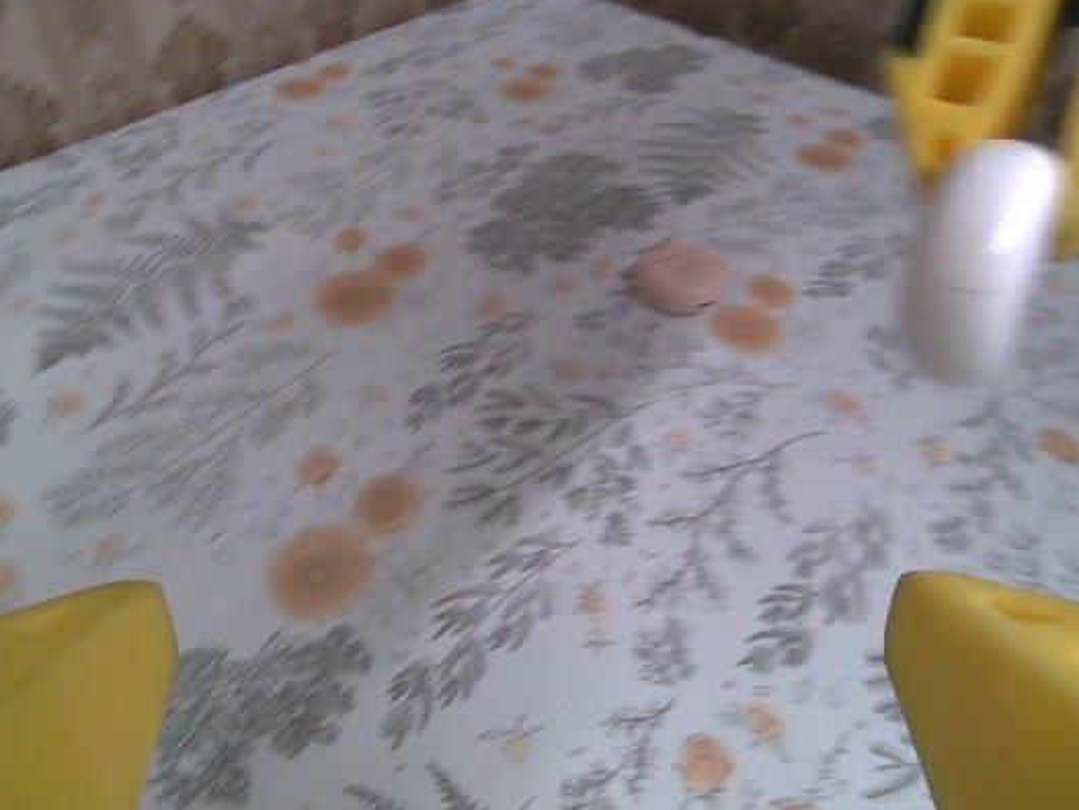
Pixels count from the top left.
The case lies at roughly 137 millimetres from the camera.
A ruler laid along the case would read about 45 millimetres.
